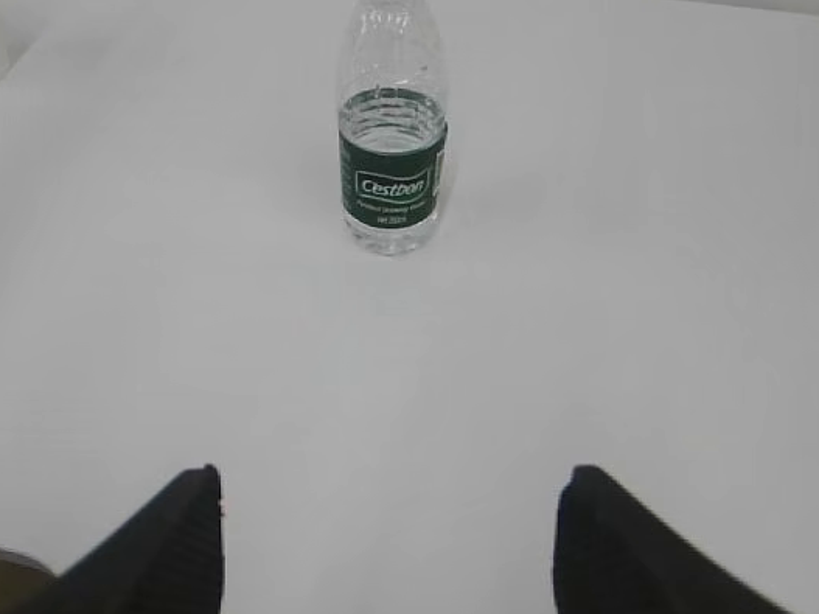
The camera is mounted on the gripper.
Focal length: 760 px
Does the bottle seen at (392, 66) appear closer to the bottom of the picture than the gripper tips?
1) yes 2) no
2
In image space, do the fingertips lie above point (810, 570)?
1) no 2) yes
2
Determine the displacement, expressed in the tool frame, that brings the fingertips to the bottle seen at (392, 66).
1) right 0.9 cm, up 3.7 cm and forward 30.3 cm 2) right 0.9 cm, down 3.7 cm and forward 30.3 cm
1
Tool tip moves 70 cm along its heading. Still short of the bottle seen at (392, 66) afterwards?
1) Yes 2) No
2
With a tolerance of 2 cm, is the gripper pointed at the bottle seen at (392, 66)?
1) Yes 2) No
2
